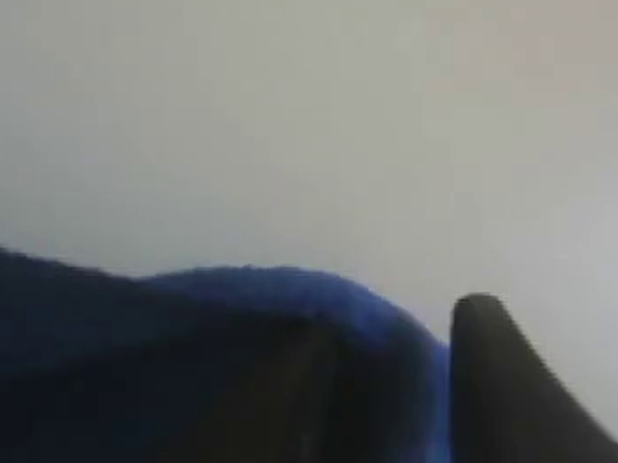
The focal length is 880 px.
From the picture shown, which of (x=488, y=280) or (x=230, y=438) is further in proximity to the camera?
(x=488, y=280)

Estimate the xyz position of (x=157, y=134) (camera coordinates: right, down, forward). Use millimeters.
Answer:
(-34, -22, 200)

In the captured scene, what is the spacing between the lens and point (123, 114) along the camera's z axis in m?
0.20

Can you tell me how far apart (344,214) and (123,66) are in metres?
0.06

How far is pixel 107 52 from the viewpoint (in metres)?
0.20

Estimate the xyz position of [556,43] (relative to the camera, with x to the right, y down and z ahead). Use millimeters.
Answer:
(69, -52, 238)

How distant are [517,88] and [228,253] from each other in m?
0.09

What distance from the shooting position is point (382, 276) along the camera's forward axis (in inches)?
8.14

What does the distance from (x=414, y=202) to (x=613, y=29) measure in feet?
0.29

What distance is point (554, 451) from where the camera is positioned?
8.0 cm

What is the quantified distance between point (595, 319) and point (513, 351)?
0.430ft

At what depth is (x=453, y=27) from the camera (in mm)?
229

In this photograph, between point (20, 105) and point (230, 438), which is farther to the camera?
point (20, 105)

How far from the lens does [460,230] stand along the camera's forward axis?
0.21 m

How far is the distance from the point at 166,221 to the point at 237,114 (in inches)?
1.19

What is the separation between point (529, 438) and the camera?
0.269 feet

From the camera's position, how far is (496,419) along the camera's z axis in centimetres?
8.6

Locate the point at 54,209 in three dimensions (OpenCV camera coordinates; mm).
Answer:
(-53, -5, 191)

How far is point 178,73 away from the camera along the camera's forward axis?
20.5 centimetres
